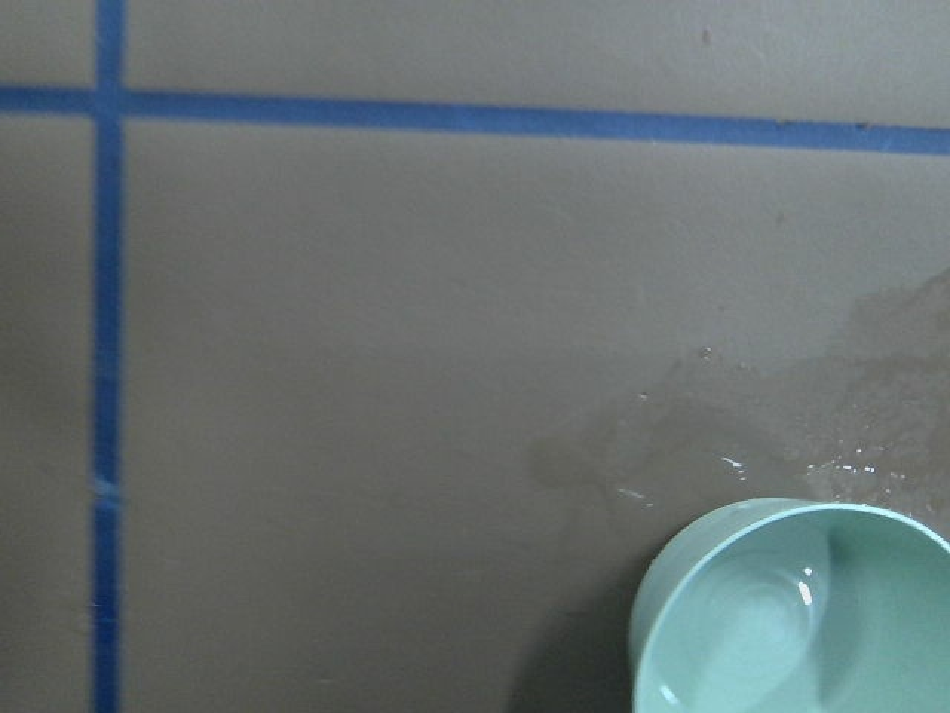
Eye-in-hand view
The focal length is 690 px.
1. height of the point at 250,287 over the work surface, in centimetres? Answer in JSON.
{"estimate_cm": 0.0}
